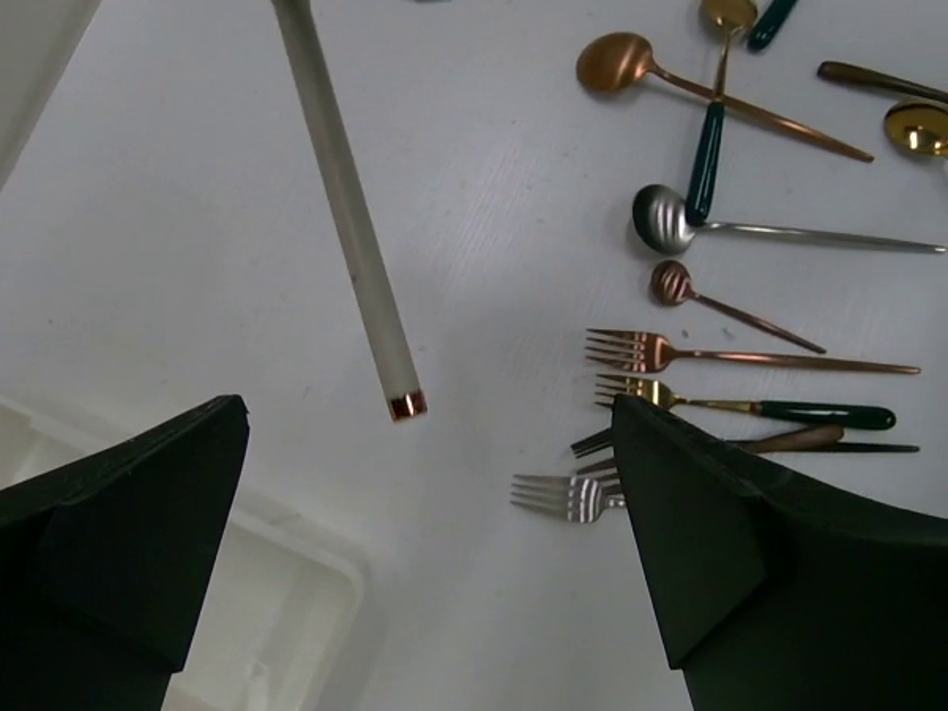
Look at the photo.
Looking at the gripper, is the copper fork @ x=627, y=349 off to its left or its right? right
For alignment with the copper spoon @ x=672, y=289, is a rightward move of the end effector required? Yep.
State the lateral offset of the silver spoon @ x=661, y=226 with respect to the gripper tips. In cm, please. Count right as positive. 14.4
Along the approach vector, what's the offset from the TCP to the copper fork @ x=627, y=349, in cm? 16.5
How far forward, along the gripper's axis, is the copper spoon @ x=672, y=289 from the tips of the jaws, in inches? 7.7
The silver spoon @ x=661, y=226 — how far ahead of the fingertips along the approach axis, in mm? 225
